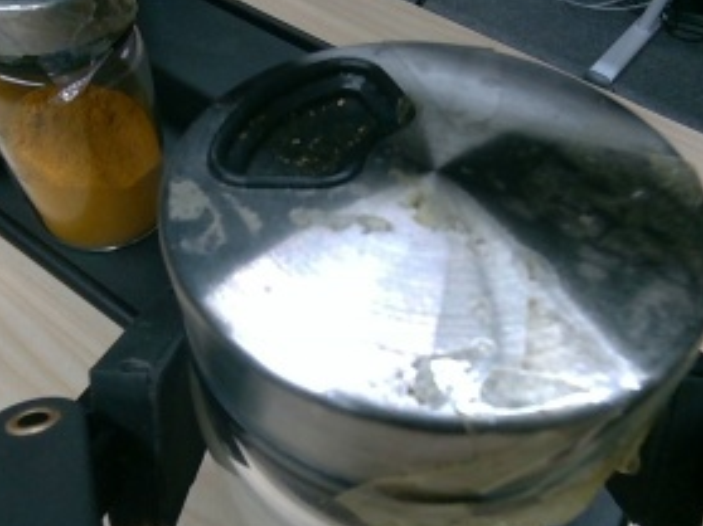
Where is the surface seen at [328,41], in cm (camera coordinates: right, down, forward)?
(-1.5, -14.4, 35.9)

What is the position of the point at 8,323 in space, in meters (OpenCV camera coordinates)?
(-0.136, 0.024, 0.212)

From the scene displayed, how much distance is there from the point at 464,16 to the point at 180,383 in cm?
178.2

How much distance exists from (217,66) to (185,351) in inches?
10.57

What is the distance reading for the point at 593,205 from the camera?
0.202 ft

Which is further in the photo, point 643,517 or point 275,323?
point 643,517

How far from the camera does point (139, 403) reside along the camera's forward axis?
0.226 feet

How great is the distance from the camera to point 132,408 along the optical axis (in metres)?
0.07

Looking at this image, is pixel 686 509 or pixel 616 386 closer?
pixel 616 386

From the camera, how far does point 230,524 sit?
18.0 cm

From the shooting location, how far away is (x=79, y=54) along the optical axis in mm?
161

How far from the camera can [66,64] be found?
161 millimetres

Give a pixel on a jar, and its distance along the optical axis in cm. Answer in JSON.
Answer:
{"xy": [439, 288], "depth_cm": 5.5}

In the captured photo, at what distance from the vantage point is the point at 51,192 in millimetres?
201

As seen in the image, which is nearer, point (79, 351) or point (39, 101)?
point (39, 101)

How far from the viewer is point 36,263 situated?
229 mm

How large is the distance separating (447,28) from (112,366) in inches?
14.80
